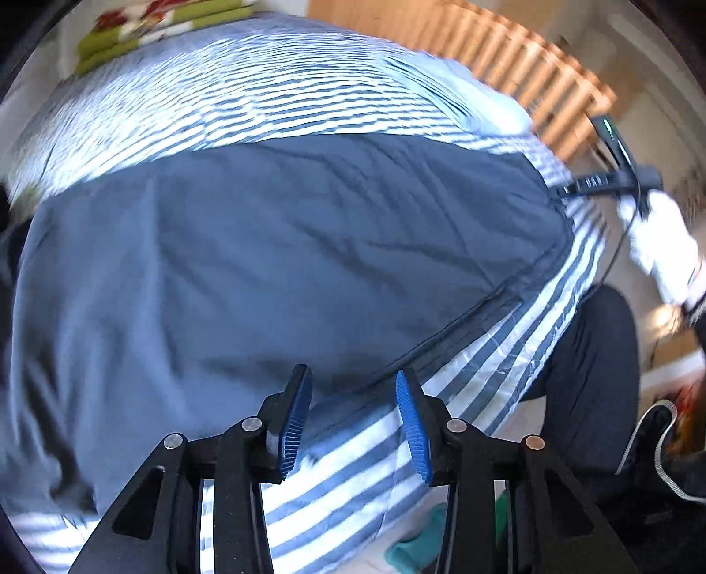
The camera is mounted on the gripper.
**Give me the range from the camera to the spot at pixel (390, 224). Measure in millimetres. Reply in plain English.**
Seen from the camera, the spot at pixel (390, 224) lies at a depth of 232 millimetres.

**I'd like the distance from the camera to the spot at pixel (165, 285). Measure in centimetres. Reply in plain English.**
From where the picture was taken, the spot at pixel (165, 285) is about 17.5 centimetres away.

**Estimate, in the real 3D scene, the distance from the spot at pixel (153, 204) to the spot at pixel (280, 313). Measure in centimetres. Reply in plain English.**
From the spot at pixel (153, 204) to the spot at pixel (280, 313) it is 17.2 centimetres.

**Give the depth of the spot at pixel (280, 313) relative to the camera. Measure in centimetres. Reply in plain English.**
Along the camera's viewing axis, the spot at pixel (280, 313) is 18.3 centimetres out.

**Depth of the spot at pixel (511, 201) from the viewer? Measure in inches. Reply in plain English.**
The range from the camera to the spot at pixel (511, 201) is 11.6 inches.

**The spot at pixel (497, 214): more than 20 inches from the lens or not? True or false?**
false

